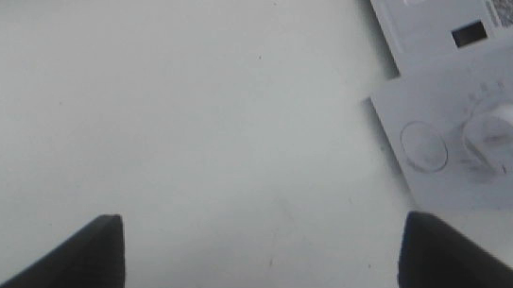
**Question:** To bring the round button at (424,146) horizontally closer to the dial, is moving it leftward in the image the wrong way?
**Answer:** yes

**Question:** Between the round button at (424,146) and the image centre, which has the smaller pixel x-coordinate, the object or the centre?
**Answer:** the centre

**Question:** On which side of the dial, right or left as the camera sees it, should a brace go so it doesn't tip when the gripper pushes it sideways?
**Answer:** right

